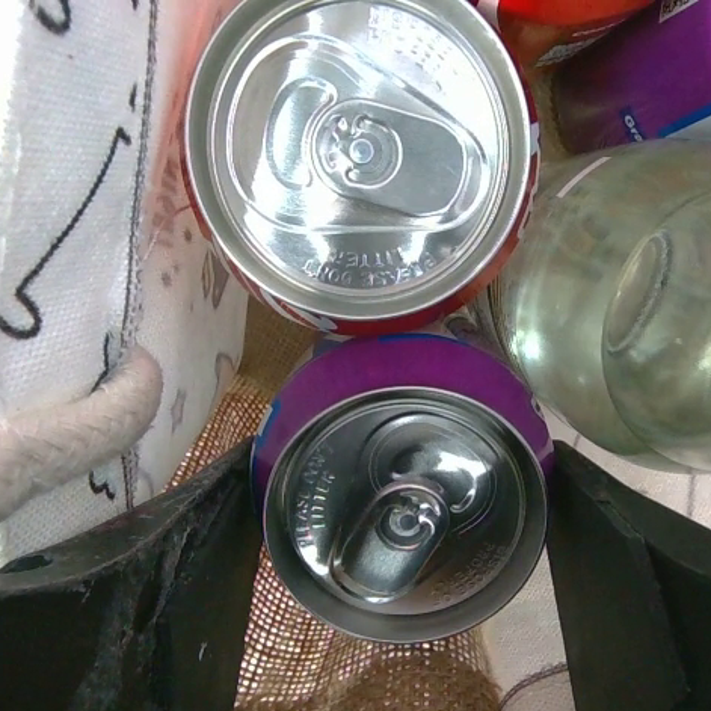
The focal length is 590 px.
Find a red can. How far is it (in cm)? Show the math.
Location: (363, 157)
Opposite edges: (189, 167), (538, 167)
Size in pixels = 538 − 189 = 349 px
True size ≈ 5.6 cm
Depth = focal length × true size ÷ size in pixels = 590 × 5.6 ÷ 349 = 9.5 cm
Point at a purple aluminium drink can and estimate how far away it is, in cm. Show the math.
Location: (403, 452)
Opposite edges: (252, 487), (544, 487)
Size in pixels = 544 − 252 = 292 px
True size ≈ 5.5 cm
Depth = focal length × true size ÷ size in pixels = 590 × 5.5 ÷ 292 = 11.1 cm
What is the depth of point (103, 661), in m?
0.07
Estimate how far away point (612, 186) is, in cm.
10.8
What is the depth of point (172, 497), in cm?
10.3
